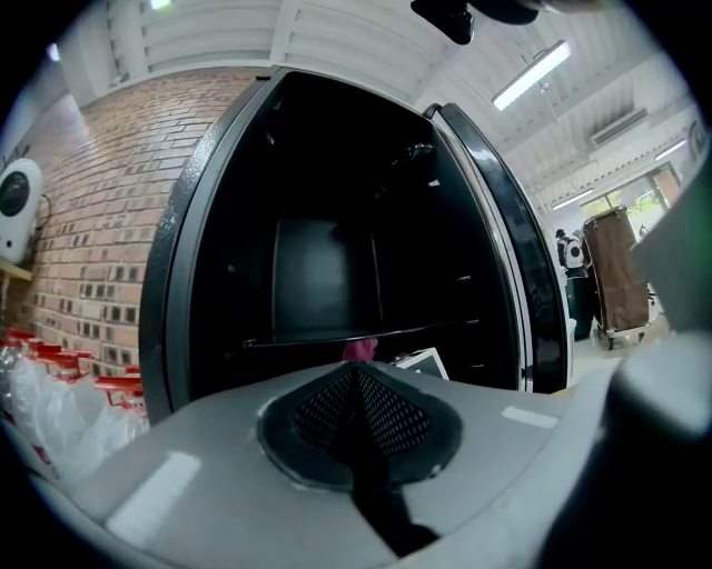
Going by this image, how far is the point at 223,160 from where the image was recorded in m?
0.088

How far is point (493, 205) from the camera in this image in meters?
0.203

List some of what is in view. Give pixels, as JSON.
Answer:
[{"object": "fridge", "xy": [184, 257]}]

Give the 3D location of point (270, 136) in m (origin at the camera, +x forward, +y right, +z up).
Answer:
(0.179, -0.121, 0.207)

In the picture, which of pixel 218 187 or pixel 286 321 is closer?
pixel 218 187

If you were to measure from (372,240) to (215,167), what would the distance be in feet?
1.480

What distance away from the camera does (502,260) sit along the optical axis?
0.624ft

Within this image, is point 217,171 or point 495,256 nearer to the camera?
point 217,171

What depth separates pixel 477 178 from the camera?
8.63 inches

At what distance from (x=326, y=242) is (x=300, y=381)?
41.8cm

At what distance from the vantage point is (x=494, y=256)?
19.9cm

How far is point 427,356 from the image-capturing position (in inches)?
6.98

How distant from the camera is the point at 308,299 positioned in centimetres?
39.6

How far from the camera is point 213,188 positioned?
0.081m

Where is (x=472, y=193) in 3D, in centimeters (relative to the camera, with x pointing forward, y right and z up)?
(22.4, 19.0, 14.2)

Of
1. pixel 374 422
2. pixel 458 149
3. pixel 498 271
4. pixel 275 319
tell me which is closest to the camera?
pixel 374 422

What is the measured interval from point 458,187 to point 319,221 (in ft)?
1.167

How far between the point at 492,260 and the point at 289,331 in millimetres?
409
